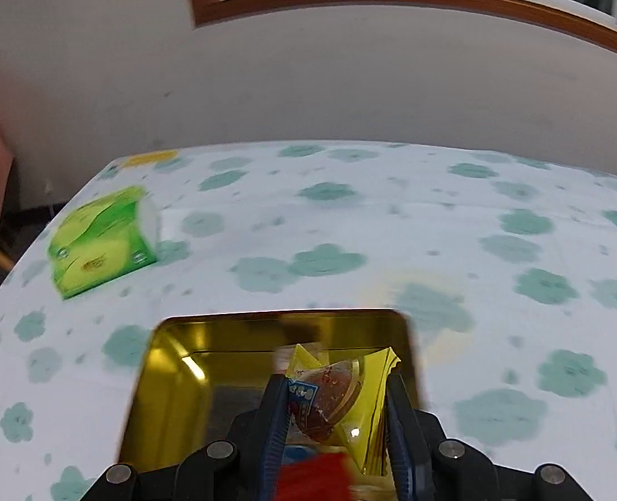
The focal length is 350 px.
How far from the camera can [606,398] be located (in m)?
0.174

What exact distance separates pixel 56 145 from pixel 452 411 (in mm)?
2039

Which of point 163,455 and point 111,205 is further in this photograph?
point 111,205

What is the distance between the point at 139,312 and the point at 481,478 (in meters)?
0.320

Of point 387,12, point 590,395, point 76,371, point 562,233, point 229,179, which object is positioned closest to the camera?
point 590,395

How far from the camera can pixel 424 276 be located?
0.961ft

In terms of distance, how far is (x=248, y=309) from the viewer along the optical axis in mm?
288

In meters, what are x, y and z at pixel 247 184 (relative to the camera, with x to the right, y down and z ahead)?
(-0.081, -0.088, 0.448)

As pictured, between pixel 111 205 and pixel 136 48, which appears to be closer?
pixel 111 205

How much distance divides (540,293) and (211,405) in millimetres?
287

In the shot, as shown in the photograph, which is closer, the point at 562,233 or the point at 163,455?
the point at 163,455

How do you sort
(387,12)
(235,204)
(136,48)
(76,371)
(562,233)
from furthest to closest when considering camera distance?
1. (136,48)
2. (387,12)
3. (235,204)
4. (562,233)
5. (76,371)

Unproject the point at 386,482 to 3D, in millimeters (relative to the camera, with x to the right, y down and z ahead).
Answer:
(44, 135, 165)

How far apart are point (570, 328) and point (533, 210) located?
0.569 ft

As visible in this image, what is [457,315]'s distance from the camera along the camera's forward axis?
10.11 inches

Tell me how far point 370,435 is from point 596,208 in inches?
18.32

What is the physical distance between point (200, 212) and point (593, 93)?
4.032 feet

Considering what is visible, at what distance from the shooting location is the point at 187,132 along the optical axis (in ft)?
4.169

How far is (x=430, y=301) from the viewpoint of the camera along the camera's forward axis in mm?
271

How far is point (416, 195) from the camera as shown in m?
0.386

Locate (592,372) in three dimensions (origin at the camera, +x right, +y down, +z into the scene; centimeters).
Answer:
(22.7, 9.0, 19.4)

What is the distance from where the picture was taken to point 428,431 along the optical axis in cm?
7.4

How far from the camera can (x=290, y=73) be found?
1.048 meters
